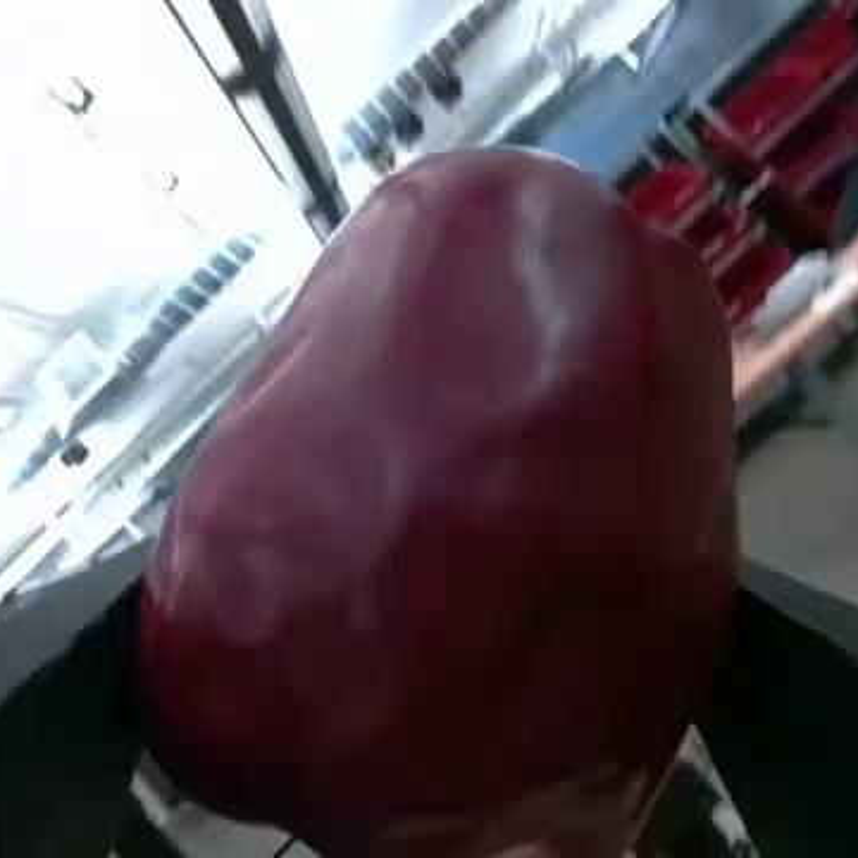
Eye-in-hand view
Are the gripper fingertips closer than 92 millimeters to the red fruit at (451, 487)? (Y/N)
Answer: Y.
